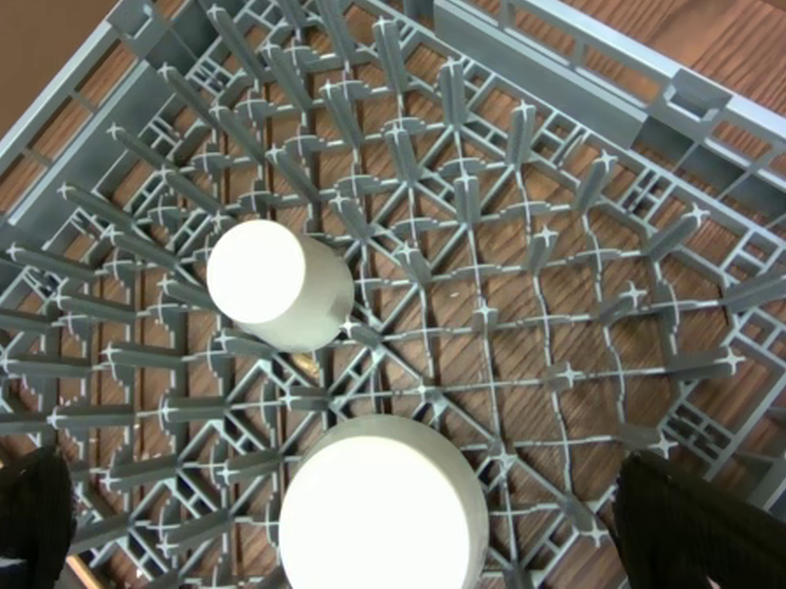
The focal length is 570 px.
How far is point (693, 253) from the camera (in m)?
0.351
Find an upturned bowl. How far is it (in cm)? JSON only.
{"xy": [379, 510], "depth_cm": 28.5}
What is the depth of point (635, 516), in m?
0.089
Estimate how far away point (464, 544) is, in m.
0.274
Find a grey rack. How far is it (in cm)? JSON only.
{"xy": [578, 309], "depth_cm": 37.2}
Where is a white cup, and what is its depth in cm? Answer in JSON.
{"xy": [264, 281], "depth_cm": 30.6}
